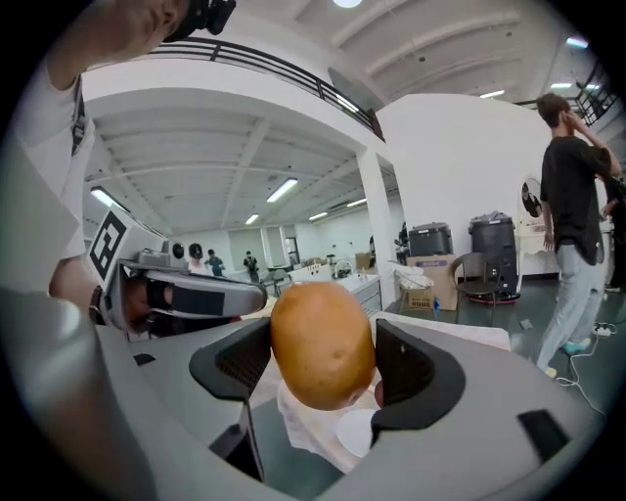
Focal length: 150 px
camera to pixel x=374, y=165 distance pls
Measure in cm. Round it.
approx. 193 cm
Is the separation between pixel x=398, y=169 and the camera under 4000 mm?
yes
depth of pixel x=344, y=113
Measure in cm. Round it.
approx. 156 cm
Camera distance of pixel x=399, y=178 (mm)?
approx. 2387 mm
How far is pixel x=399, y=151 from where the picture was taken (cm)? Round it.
approx. 226 cm
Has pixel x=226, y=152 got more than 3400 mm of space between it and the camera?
no
